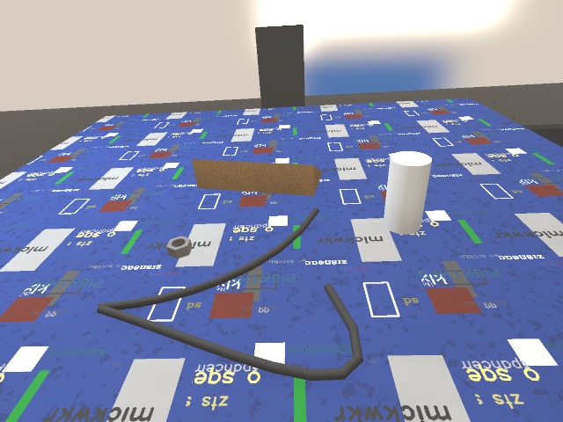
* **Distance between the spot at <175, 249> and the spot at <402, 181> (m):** 0.208
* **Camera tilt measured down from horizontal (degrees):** 30
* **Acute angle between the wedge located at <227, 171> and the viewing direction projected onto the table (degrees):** 74
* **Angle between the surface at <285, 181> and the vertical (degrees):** 0
